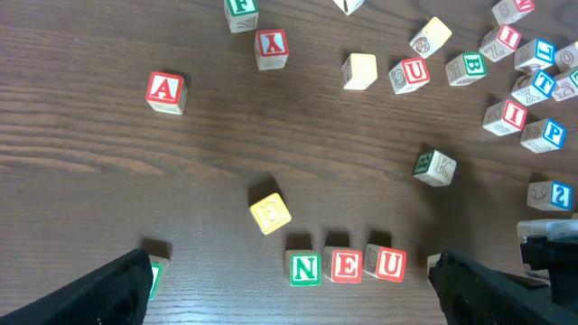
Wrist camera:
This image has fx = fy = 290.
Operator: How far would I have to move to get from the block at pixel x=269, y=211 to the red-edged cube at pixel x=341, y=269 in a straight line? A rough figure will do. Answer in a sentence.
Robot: The 3D distance between the block at pixel x=269, y=211 and the red-edged cube at pixel x=341, y=269 comes to 9 centimeters.
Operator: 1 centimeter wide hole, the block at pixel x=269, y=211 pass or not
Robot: no
